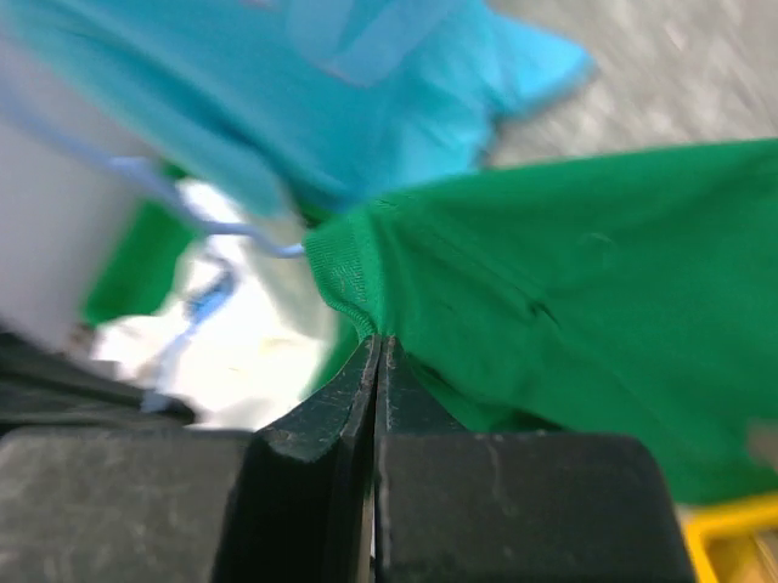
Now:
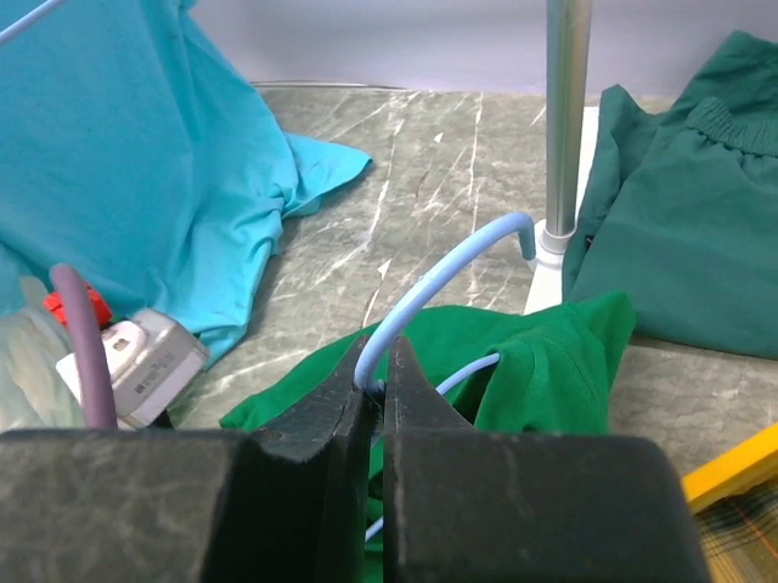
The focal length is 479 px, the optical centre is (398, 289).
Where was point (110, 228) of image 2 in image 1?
[328, 124]
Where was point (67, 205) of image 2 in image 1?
[299, 104]
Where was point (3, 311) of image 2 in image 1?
[271, 213]
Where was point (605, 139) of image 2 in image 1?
out of view
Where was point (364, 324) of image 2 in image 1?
hidden
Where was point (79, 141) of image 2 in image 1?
[308, 37]
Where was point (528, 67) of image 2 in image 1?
out of view
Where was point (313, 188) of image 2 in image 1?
[521, 87]
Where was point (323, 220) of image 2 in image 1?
[529, 124]
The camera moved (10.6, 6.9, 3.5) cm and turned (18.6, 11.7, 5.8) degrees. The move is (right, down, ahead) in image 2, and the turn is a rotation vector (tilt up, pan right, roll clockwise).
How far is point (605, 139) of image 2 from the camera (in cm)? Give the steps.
In image 1: out of view, so can't triangulate
Estimated depth ≈ 45.7 cm
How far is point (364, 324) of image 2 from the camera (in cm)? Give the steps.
In image 1: hidden, so can't triangulate
Estimated depth ≈ 45.4 cm
